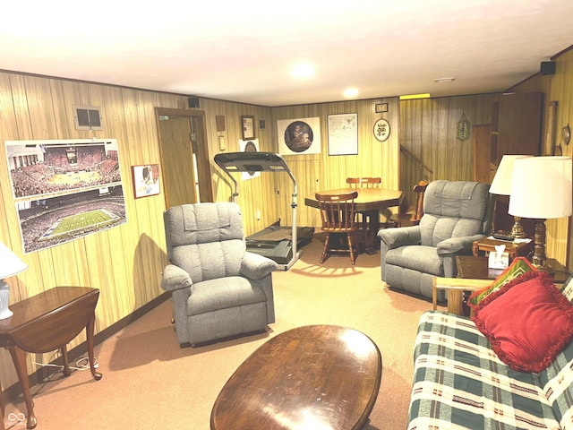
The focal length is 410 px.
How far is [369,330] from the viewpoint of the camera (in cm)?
345

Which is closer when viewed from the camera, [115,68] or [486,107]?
[115,68]

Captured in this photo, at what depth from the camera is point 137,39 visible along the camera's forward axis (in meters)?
2.22

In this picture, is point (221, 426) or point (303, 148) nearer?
point (221, 426)

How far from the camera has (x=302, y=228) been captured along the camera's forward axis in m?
6.36

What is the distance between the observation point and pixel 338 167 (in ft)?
22.9

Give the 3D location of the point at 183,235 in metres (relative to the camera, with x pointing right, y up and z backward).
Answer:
(-0.94, -0.18, -3.73)

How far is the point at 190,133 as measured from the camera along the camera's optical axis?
5164 mm

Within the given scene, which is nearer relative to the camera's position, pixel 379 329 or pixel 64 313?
pixel 64 313

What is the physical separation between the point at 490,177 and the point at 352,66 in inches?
129

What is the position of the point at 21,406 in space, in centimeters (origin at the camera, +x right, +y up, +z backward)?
(-174, -126, -269)

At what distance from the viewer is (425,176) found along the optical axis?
7.73m

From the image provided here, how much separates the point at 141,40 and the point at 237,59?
2.61 feet

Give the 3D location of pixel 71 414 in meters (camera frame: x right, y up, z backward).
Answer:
(-1.36, -1.26, -2.58)

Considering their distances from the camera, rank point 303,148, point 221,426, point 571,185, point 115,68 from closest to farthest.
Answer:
1. point 221,426
2. point 571,185
3. point 115,68
4. point 303,148

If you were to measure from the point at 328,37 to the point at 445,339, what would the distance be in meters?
1.84

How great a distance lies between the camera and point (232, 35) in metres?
2.23

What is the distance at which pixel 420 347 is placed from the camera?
221 cm

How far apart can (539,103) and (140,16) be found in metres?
3.85

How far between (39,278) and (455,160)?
685 centimetres

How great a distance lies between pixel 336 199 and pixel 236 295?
218 cm

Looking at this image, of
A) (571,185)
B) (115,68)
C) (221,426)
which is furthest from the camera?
(115,68)

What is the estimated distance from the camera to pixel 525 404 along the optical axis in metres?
1.75
